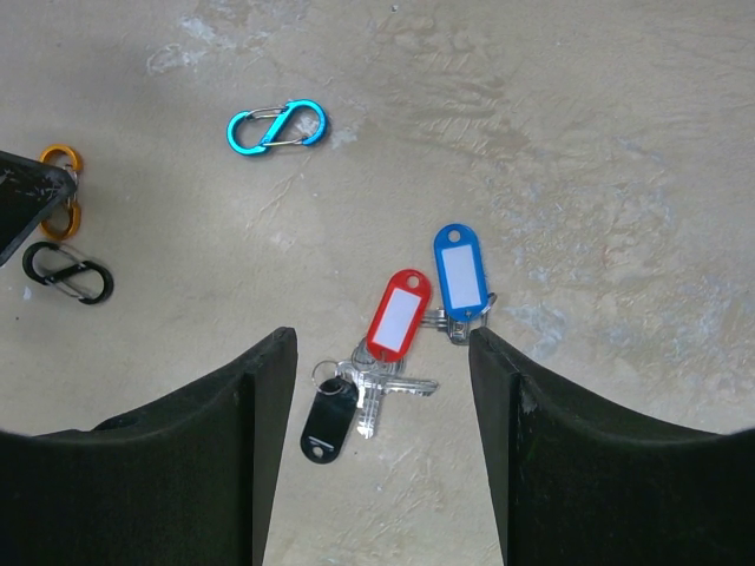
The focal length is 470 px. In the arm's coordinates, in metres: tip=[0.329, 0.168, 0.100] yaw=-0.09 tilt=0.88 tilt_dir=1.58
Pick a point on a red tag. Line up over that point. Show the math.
Red tag: pixel (407, 294)
Where the gripper would land: (403, 318)
Error right in the image: about 0.002 m
Error up in the image: about 0.011 m
Image right, in the arm's axes = (cos(yaw), sin(yaw)) = (cos(-0.09), sin(-0.09)) = (0.996, -0.090)
Image up, in the arm's axes = (-sin(yaw), cos(yaw)) = (0.090, 0.996)
Move = error right * image right + error up * image up = 0.002 * (0.996, -0.090) + 0.011 * (0.090, 0.996) = (0.003, 0.011) m
Goal = tip + move = (0.329, 0.168) + (0.003, 0.011) = (0.332, 0.179) m
Length of the move = sqrt(0.003^2 + 0.011^2) = 0.011 m
Already lined up (within 0.02 m)? 0.011 < 0.02, so yes
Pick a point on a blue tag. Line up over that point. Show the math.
Blue tag: pixel (457, 244)
Where the gripper would land: (403, 318)
Error right in the image: about 0.027 m
Error up in the image: about 0.036 m
Image right, in the arm's axes = (cos(yaw), sin(yaw)) = (cos(-0.09), sin(-0.09)) = (0.996, -0.090)
Image up, in the arm's axes = (-sin(yaw), cos(yaw)) = (0.090, 0.996)
Move = error right * image right + error up * image up = 0.027 * (0.996, -0.090) + 0.036 * (0.090, 0.996) = (0.030, 0.033) m
Goal = tip + move = (0.329, 0.168) + (0.030, 0.033) = (0.359, 0.201) m
Length of the move = sqrt(0.030^2 + 0.033^2) = 0.045 m
Already lined up (within 0.02 m)? 0.045 >= 0.02, so no
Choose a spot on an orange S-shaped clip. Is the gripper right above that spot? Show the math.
Orange S-shaped clip: pixel (72, 206)
Where the gripper would land: (403, 318)
Error right in the image: about -0.180 m
Error up in the image: about 0.060 m
Image right, in the arm's axes = (cos(yaw), sin(yaw)) = (cos(-0.09), sin(-0.09)) = (0.996, -0.090)
Image up, in the arm's axes = (-sin(yaw), cos(yaw)) = (0.090, 0.996)
Move = error right * image right + error up * image up = -0.180 * (0.996, -0.090) + 0.060 * (0.090, 0.996) = (-0.174, 0.076) m
Goal = tip + move = (0.329, 0.168) + (-0.174, 0.076) = (0.155, 0.244) m
Length of the move = sqrt((-0.174)^2 + 0.076^2) = 0.190 m
Lined up (within 0.02 m)? 0.190 >= 0.02, so no
